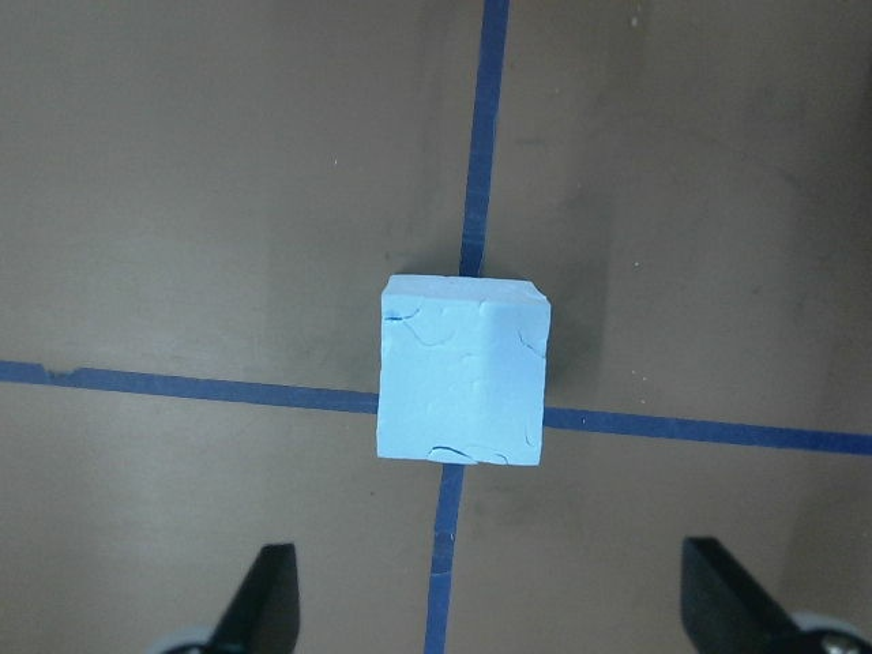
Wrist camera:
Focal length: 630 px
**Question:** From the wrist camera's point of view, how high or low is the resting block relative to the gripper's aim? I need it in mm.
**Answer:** up: 45

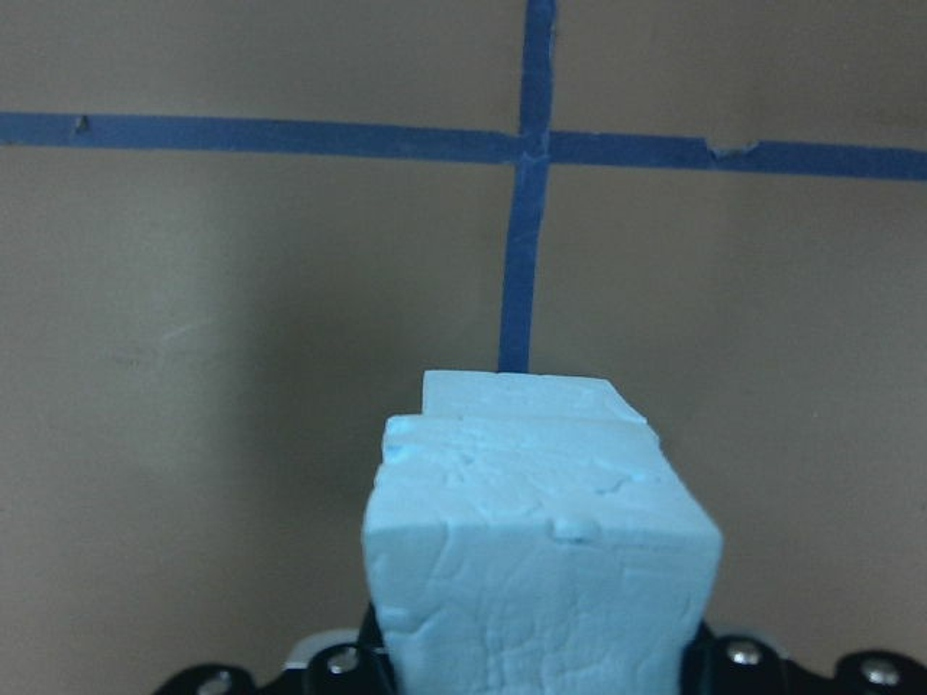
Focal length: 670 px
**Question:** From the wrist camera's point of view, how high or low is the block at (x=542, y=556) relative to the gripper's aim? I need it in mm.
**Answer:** up: 26

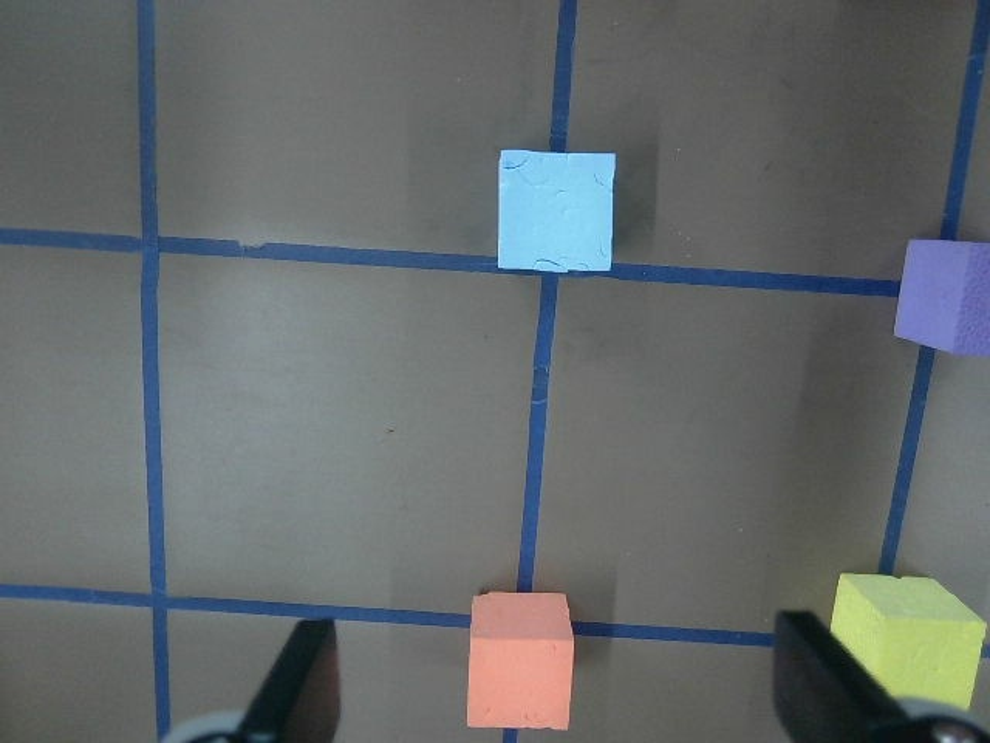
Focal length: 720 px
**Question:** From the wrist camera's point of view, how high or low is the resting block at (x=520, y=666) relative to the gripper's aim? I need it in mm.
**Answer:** down: 144

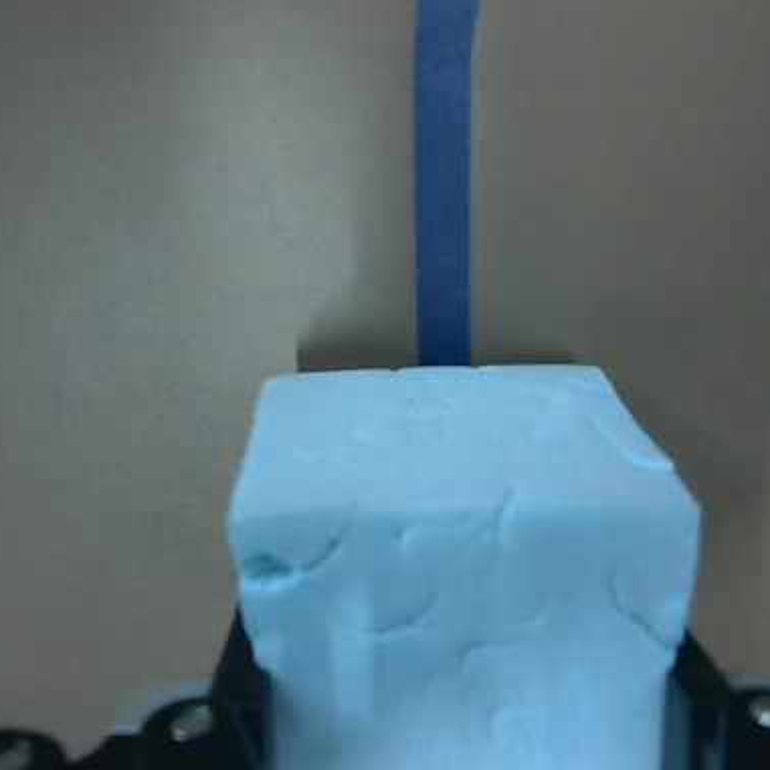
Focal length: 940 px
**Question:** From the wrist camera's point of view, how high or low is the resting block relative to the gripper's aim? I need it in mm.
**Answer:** up: 31

